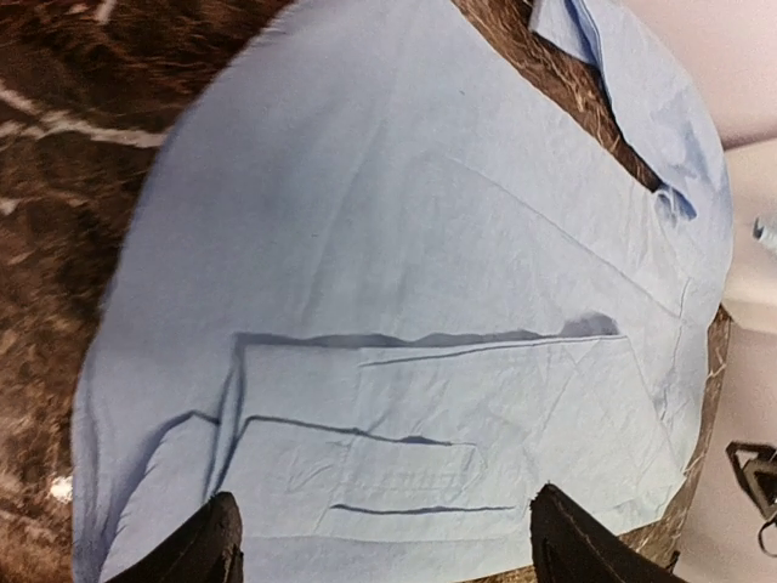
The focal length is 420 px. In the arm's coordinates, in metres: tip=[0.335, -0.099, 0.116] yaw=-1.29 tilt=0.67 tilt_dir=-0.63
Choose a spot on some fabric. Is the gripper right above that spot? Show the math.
Fabric: at (401, 306)
Where the gripper would land: (269, 412)
Gap right in the image ≈ 0.073 m
Gap up in the image ≈ 0.043 m
Image right, in the arm's axes = (cos(yaw), sin(yaw)) = (cos(-1.29), sin(-1.29)) = (0.277, -0.961)
Image up, in the arm's axes = (-sin(yaw), cos(yaw)) = (0.961, 0.277)
Move = gap right × image right + gap up × image up = 0.073 × (0.277, -0.961) + 0.043 × (0.961, 0.277) = (0.062, -0.058) m
Target = tip + move = (0.335, -0.099) + (0.062, -0.058) = (0.397, -0.157) m
Distance to move = √(0.062² + (-0.058)²) = 0.085 m
Lined up (within 0.02 m)? 0.085 ≥ 0.02, so no
